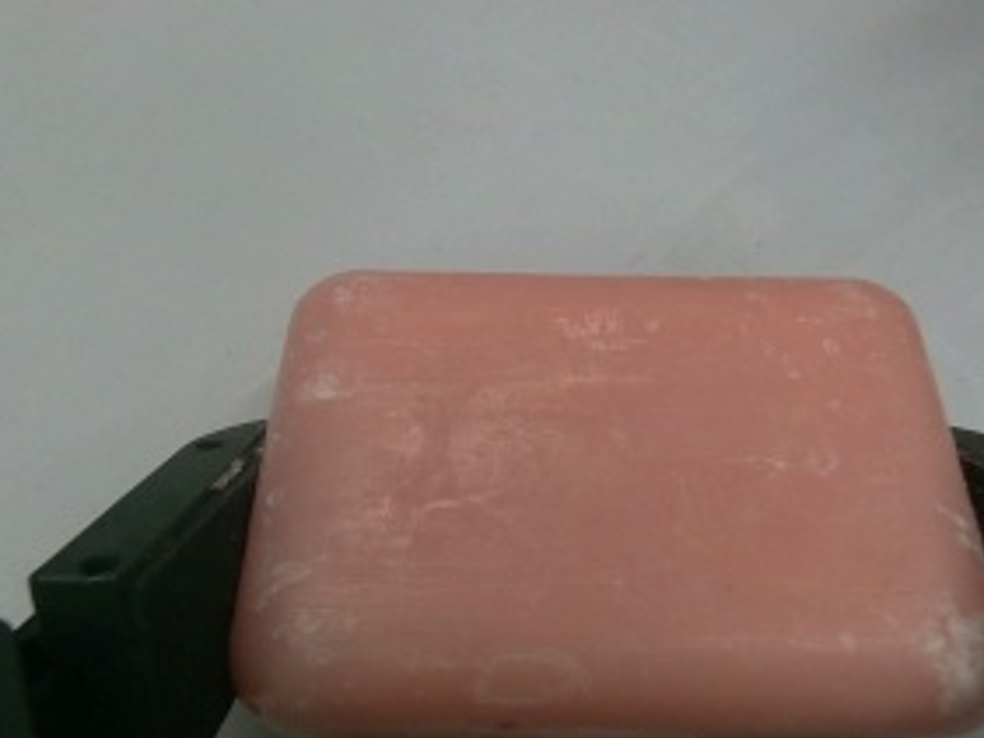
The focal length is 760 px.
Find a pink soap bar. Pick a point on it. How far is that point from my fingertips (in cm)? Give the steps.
Where the fingertips would meet: at (586, 470), depth: about 11.4 cm
Pink soap bar: at (618, 536), depth: about 7.0 cm
Ahead = object depth - fingertip depth = 7.0 - 11.4 = -4.4 cm
Right of the fingertips: about -0.1 cm
Down from the fingertips: about 0.3 cm
Total distance = sqrt(ahead^2 + right^2 + down^2) = sqrt((-4.4)^2 + (-0.1)^2 + 0.3^2) = 4.4 cm
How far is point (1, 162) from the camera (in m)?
0.137
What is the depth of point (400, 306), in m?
0.082
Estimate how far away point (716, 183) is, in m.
0.137
